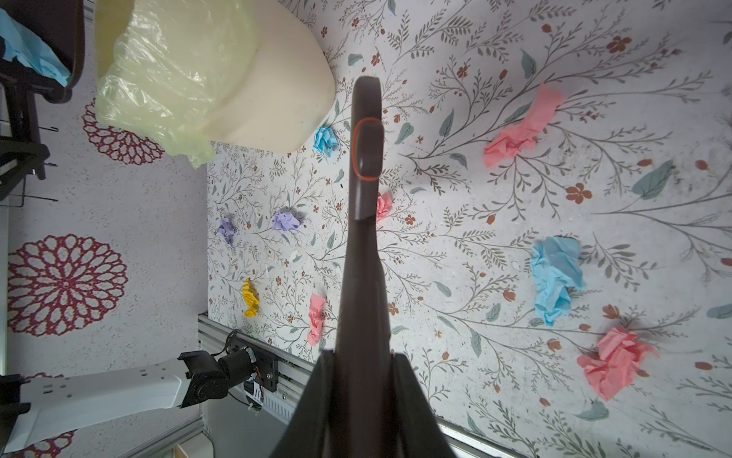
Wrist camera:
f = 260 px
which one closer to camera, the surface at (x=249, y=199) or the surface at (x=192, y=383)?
surface at (x=192, y=383)
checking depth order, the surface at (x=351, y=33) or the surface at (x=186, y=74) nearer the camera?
surface at (x=186, y=74)
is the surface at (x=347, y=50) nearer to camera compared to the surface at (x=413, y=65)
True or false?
false
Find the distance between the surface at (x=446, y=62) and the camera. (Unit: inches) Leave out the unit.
12.8
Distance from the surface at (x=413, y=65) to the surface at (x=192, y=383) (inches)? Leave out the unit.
23.7
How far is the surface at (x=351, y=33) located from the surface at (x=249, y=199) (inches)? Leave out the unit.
15.7
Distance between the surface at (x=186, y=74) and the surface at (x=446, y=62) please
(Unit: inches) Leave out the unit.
11.8
